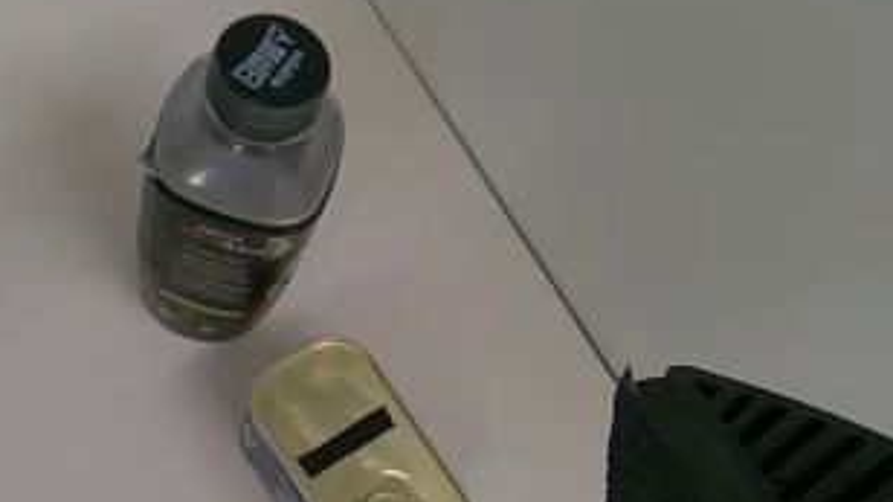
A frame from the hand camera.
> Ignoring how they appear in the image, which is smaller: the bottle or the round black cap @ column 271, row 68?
round black cap
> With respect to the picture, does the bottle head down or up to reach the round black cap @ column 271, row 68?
up
